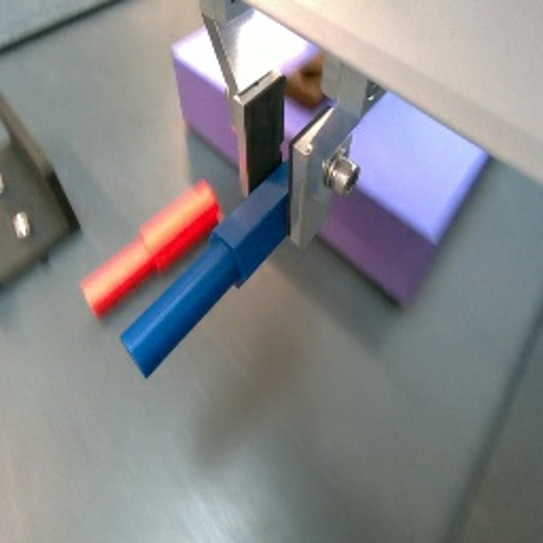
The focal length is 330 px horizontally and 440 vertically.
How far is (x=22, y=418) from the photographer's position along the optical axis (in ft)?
0.613

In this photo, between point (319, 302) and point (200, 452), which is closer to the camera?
point (200, 452)

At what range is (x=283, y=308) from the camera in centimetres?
22.1

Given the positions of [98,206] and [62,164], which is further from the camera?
[62,164]

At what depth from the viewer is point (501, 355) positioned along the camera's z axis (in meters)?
0.204

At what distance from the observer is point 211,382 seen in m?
0.197

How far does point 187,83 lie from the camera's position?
27.9cm

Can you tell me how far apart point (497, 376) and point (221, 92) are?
0.772 ft

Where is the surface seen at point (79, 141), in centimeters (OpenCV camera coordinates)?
(-17.3, -9.1, 30.6)

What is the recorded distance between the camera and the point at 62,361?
0.203 metres

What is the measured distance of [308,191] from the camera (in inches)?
5.23

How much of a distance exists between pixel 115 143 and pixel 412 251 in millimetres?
263

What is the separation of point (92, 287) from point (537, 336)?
27.9 cm

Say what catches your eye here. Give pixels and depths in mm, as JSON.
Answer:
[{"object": "stick", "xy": [191, 298], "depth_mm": 128}]

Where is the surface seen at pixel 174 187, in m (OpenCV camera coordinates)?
(-0.075, -0.052, 0.275)

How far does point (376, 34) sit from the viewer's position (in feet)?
0.216

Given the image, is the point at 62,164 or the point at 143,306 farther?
the point at 62,164

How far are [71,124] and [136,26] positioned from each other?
0.159 meters
